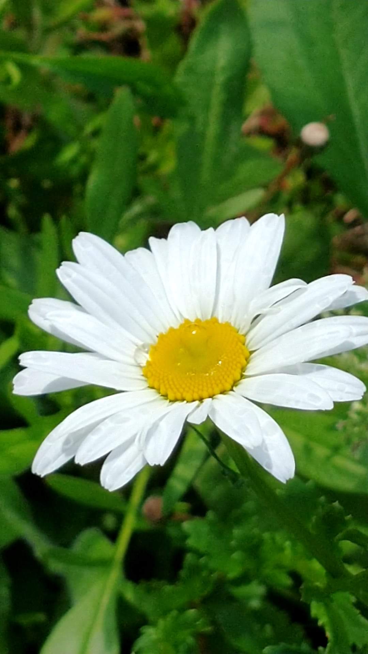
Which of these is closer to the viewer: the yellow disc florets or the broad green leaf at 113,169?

the yellow disc florets

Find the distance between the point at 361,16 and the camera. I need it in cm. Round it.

22 cm

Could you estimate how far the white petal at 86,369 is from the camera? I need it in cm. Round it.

15 cm

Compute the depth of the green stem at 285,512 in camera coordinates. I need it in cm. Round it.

15 cm

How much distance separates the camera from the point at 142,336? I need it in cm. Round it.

17 cm

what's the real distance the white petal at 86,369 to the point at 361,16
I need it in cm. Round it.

11 cm

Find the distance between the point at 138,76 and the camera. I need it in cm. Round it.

21 cm

